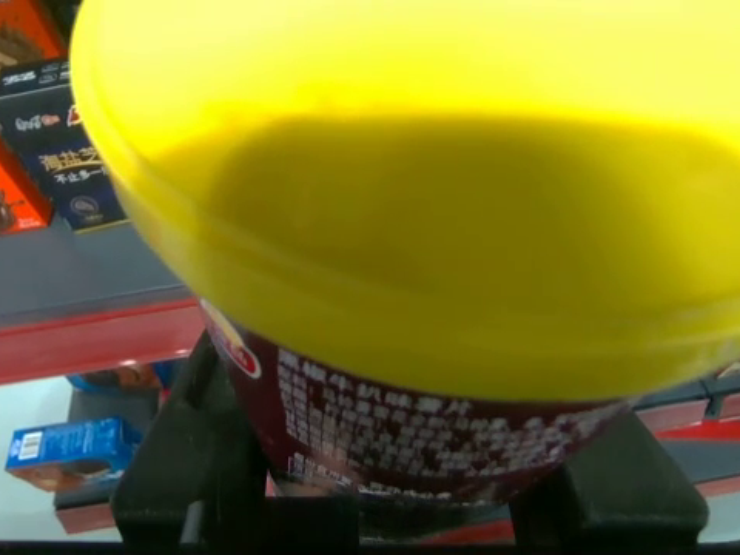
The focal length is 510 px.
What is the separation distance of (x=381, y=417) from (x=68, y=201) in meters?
0.340

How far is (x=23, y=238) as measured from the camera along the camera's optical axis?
1.108ft

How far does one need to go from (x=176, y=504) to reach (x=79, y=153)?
29.3 cm

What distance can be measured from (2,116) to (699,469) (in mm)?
1144

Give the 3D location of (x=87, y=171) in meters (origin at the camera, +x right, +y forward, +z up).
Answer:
(-0.176, 0.303, 0.066)

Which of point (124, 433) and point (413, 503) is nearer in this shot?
point (413, 503)

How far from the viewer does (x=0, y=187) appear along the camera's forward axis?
1.011 ft

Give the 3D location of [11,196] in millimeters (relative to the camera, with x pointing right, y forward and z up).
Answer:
(-235, 315, 53)

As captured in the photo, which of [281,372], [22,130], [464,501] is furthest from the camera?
[22,130]

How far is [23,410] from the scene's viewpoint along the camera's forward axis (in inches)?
44.51

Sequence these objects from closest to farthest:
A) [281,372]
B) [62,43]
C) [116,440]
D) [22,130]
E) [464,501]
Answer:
[281,372] → [464,501] → [22,130] → [62,43] → [116,440]

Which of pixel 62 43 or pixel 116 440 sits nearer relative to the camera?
pixel 62 43

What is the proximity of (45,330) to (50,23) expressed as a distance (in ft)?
0.881

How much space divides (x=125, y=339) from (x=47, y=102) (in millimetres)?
148

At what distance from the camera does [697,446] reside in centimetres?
97.7

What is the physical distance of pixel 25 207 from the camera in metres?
0.325

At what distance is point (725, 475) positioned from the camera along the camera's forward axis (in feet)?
3.152

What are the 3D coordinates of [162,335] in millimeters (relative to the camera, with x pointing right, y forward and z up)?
(-135, 320, -38)

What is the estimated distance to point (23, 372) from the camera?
0.316 metres

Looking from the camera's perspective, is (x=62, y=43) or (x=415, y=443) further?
(x=62, y=43)

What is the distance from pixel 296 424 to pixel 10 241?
37.4 centimetres

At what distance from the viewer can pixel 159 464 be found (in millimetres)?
67

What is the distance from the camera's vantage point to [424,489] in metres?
0.063
